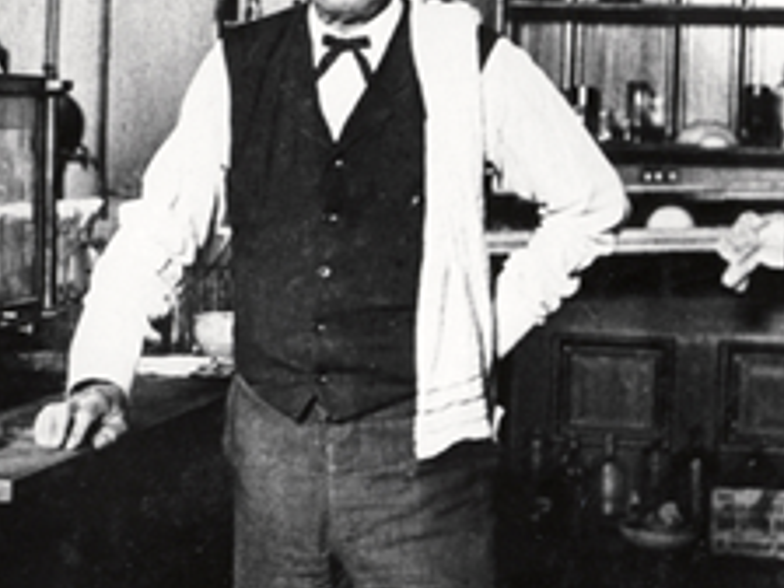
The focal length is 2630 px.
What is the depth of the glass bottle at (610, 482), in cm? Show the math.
Endpoints: (612, 432), (612, 521)
Actual span ≈ 30.9 cm
Span in the image = 521 − 432 = 89 px
Distance from the camera = focal length × actual span ÷ span in the image = 2630 × 30.9 ÷ 89 = 913.1 cm
